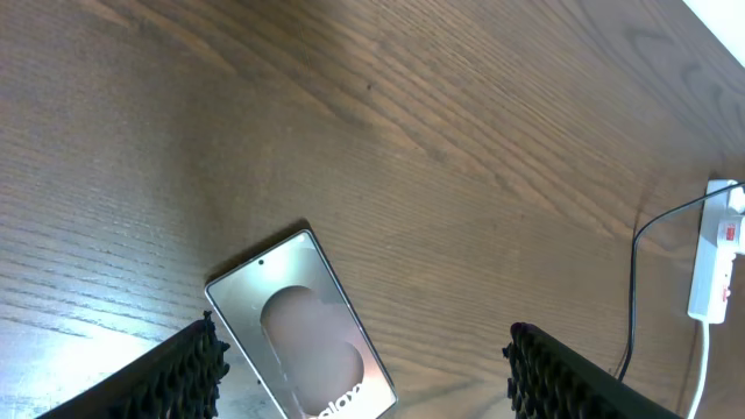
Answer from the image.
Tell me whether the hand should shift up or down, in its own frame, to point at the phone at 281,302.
down

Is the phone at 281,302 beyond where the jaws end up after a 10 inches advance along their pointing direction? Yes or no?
no

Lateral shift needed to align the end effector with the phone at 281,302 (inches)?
2.6 inches left

